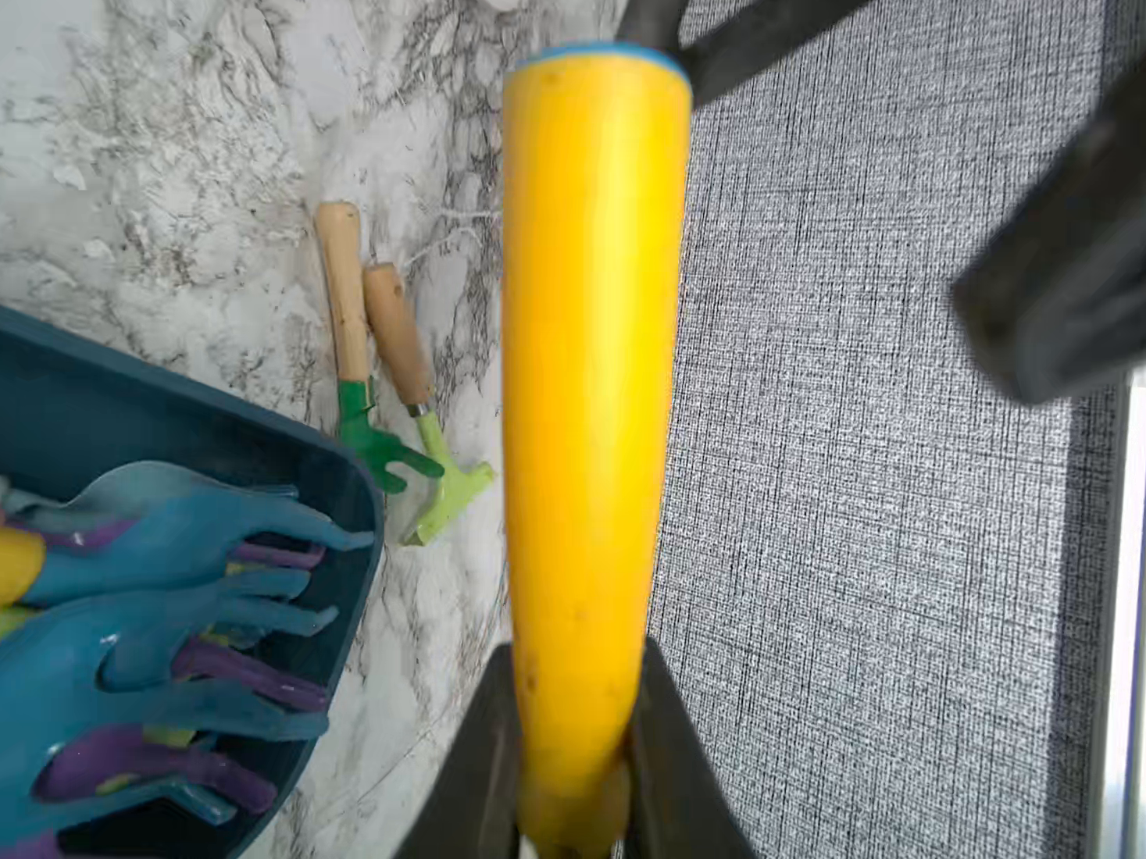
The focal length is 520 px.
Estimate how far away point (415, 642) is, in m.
0.38
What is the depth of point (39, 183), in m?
0.19
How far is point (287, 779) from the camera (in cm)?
20.7
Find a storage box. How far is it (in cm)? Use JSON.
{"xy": [45, 376], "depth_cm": 16.7}
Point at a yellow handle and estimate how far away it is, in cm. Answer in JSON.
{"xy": [588, 410], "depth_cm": 6.0}
